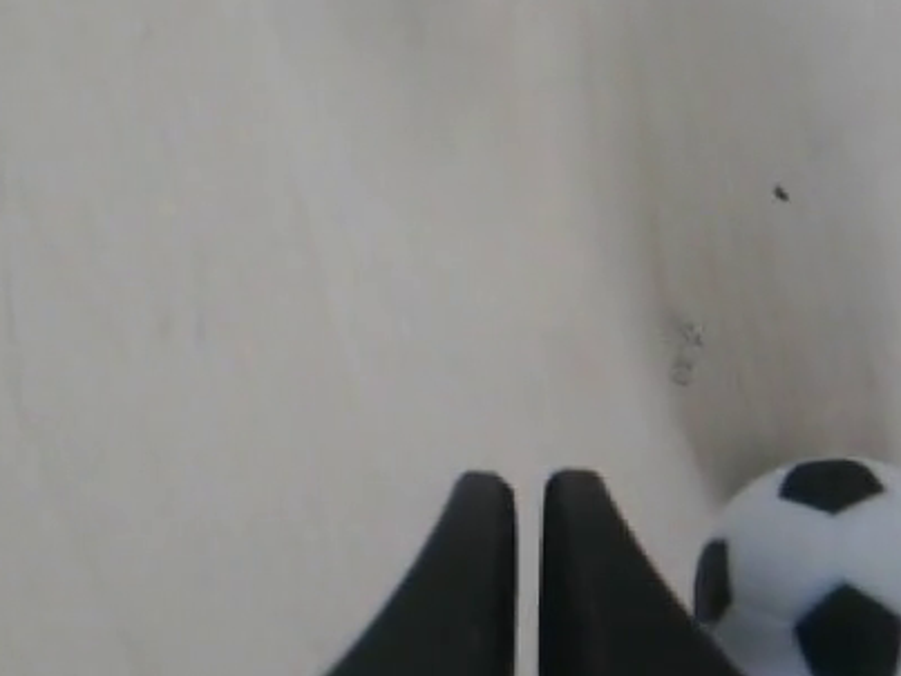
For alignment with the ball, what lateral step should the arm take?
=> Right: 1.2 inches.
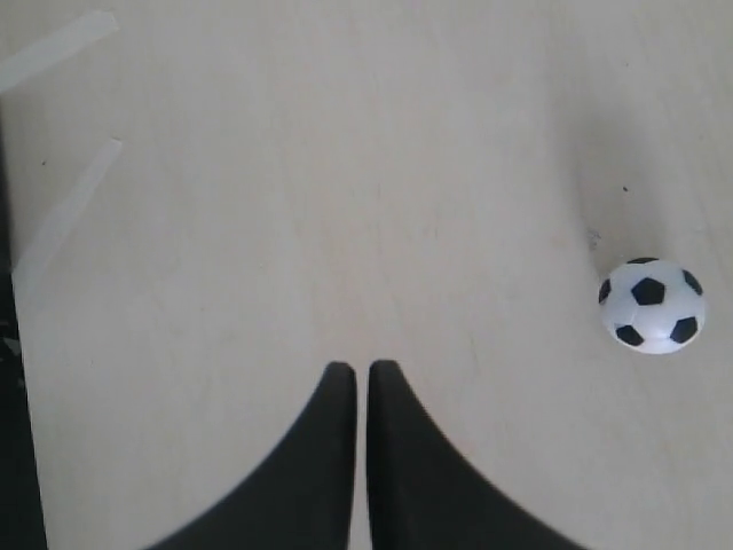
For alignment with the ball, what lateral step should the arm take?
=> Right: 3.9 inches.
